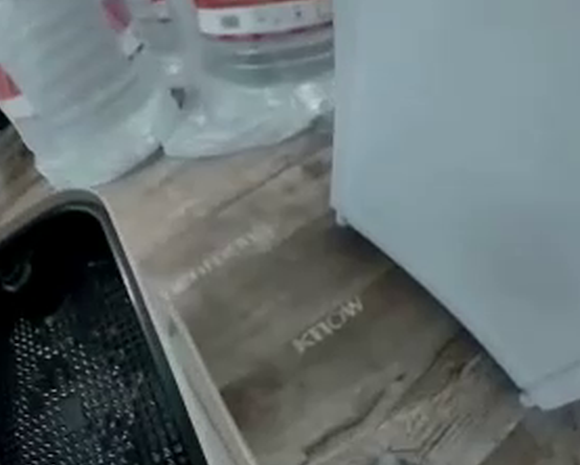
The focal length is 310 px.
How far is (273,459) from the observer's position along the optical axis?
23.0 cm

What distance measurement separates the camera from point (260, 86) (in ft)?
1.50

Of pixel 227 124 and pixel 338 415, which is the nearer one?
pixel 338 415

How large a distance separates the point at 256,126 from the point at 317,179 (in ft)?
0.42

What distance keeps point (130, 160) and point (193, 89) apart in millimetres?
161

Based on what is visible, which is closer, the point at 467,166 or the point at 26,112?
the point at 467,166

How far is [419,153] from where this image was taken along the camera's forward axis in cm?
24.3

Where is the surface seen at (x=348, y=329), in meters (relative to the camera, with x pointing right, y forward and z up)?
(0.061, 0.308, -0.093)

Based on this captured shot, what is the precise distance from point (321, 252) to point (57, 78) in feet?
1.37

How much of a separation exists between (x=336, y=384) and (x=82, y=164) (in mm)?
487

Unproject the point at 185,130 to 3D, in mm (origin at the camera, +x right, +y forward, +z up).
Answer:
(-162, 508, 172)

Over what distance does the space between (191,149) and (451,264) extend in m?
0.39

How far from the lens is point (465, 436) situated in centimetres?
23.9

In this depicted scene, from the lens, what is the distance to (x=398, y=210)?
0.968 feet

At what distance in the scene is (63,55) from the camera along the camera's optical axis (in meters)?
0.35

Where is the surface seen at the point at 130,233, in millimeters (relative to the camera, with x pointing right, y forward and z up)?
(-219, 410, 7)

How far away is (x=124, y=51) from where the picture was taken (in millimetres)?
414

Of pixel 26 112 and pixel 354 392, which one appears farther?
pixel 26 112

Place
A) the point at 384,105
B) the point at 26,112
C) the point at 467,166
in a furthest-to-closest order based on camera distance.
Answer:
the point at 26,112, the point at 384,105, the point at 467,166

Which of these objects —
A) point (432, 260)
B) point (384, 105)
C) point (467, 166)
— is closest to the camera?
point (467, 166)

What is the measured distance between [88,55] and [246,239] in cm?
33.8

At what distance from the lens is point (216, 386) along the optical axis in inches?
10.75

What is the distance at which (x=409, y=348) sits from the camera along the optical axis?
11.56 inches
